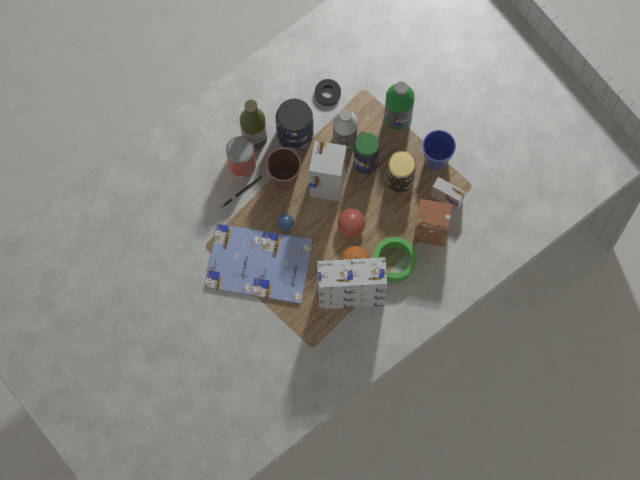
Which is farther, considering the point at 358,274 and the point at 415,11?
the point at 415,11

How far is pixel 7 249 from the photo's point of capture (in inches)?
169.92

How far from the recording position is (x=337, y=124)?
4260 mm

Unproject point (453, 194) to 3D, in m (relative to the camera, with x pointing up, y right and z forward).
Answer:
(0.106, 0.311, 4.267)

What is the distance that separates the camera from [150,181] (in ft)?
14.305

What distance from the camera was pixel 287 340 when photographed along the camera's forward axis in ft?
13.959

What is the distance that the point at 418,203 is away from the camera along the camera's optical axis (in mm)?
4343

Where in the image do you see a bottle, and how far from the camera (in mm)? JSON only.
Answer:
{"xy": [345, 128], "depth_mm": 4256}

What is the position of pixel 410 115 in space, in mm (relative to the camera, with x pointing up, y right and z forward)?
(295, 214, 4335)

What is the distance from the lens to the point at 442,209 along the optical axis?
420.0 cm

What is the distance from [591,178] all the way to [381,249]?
53.7 centimetres

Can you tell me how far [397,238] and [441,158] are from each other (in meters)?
0.241

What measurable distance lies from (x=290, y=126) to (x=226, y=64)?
1071 mm

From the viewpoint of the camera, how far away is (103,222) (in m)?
4.333

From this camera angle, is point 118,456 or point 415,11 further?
point 415,11

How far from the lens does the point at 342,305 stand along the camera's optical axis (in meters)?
4.247

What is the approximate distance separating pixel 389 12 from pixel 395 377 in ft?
3.557
